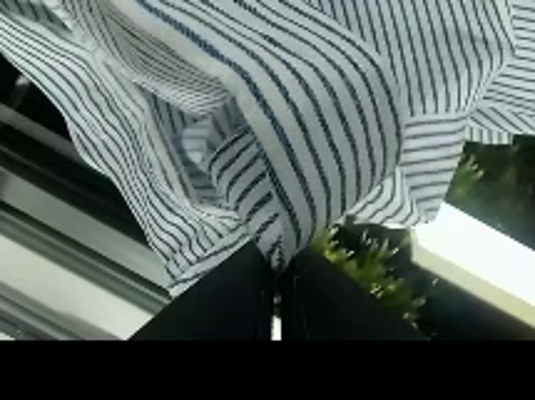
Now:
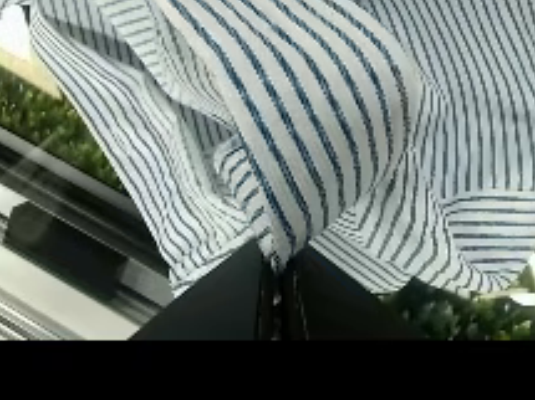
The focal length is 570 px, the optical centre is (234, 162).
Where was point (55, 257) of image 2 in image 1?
out of view
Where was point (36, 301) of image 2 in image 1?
out of view
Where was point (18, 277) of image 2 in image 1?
out of view
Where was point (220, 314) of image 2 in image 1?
on the gripper
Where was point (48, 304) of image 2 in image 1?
out of view
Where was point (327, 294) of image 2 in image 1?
on the gripper
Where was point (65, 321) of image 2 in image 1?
out of view
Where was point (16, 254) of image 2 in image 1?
out of view
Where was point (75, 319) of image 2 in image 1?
out of view
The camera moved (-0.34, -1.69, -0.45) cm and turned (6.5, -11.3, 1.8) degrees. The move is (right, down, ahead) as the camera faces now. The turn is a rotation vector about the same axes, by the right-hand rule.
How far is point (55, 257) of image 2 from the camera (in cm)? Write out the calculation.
Match in image 1: out of view, so can't triangulate
Estimated depth: about 43.7 cm
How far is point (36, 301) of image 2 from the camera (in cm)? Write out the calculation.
Match in image 1: out of view, so can't triangulate
Estimated depth: about 45.7 cm
